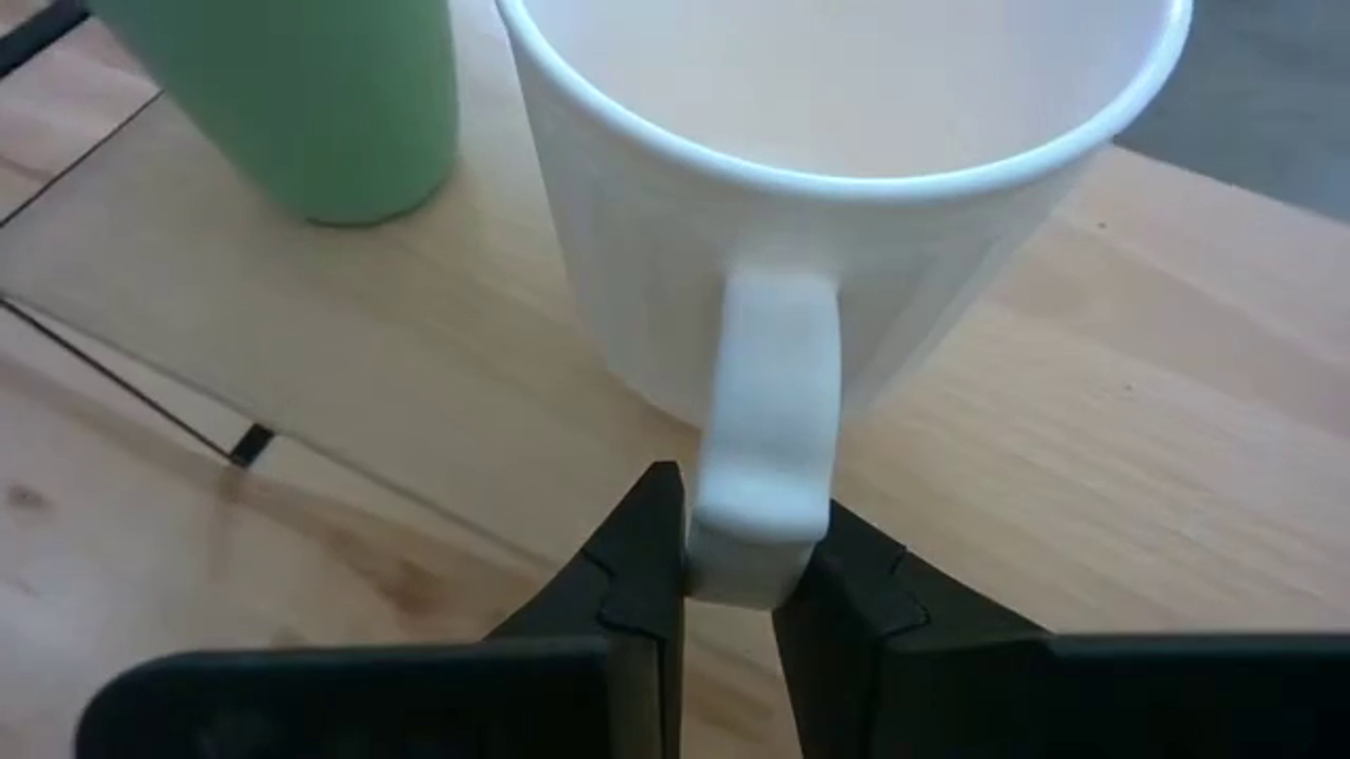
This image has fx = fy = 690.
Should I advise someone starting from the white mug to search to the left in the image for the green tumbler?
yes

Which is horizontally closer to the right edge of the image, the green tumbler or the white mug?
the white mug

